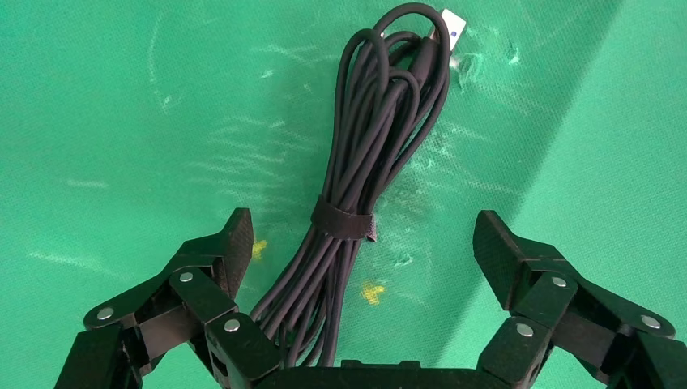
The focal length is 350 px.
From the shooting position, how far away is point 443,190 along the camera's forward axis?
16.4 cm

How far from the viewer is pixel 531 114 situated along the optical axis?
157mm

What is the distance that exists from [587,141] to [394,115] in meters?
0.09

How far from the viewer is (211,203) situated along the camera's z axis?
16.6 centimetres

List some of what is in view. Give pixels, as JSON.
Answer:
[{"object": "data cable", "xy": [380, 122]}]

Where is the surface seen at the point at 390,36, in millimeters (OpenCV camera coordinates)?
(19, -67, 145)

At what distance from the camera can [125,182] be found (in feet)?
0.54

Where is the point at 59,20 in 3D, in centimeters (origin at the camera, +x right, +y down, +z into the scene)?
(-12.2, -7.6, 15.0)

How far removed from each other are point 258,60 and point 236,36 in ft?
0.04

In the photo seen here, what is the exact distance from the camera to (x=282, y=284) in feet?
0.51

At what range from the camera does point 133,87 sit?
0.15m

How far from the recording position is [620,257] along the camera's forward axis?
0.561 ft

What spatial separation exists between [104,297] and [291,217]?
0.10 meters

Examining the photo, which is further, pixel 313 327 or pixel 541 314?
pixel 313 327

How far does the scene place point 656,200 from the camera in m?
0.17

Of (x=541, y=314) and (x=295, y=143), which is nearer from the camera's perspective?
(x=541, y=314)

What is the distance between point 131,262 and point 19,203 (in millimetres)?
58
